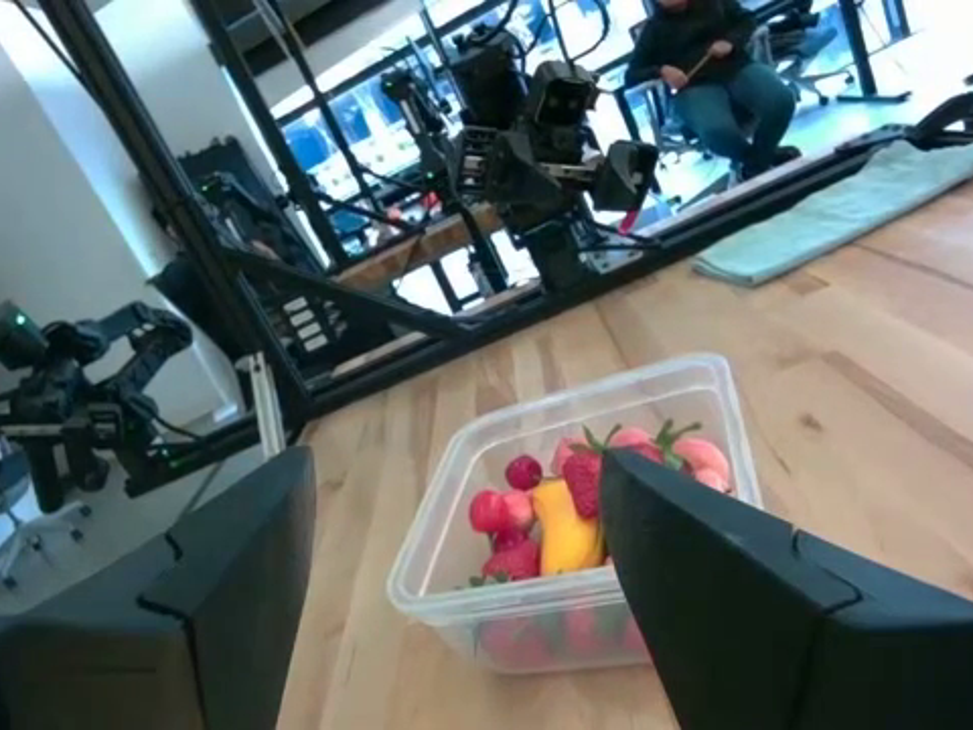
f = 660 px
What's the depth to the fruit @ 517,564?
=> 34.8cm
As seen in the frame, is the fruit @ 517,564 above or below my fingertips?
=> below
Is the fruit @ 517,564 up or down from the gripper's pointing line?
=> down
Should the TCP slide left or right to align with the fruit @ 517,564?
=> right
